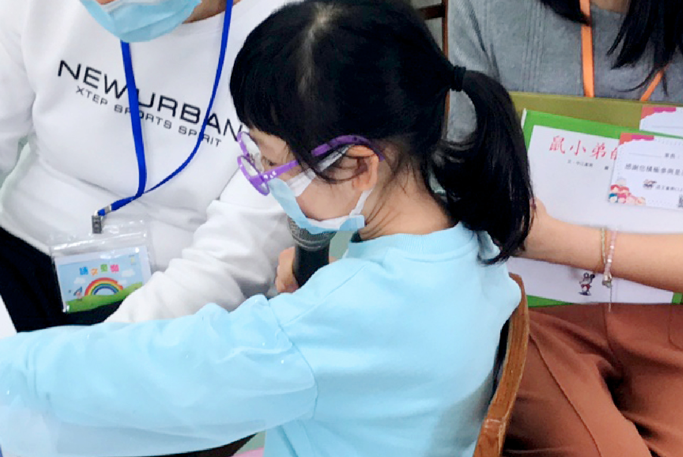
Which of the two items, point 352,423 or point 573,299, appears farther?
point 573,299

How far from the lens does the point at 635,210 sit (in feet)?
5.29

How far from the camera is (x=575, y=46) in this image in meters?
1.66

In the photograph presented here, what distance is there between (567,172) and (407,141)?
1.40ft

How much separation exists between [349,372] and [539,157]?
516 mm

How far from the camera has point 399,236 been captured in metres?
1.24

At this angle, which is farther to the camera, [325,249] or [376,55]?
[325,249]

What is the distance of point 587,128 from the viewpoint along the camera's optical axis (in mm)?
1598

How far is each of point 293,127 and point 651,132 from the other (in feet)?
1.77

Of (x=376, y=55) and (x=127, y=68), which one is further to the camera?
(x=127, y=68)

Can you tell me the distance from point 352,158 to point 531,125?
44cm

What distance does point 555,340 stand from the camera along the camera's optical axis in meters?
1.64

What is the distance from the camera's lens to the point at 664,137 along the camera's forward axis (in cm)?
159

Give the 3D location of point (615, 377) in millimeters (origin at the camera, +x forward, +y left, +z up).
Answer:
(1655, -314, -171)

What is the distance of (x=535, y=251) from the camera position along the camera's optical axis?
5.03ft

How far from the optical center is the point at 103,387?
1223mm

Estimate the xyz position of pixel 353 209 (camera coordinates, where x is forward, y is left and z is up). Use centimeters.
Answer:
(126, -1, 2)

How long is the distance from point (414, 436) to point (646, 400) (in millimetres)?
458

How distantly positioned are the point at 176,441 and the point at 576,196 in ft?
1.81

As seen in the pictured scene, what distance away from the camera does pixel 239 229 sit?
154 centimetres

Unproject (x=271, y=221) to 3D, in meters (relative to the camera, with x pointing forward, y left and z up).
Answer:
(1.55, 0.08, 0.01)
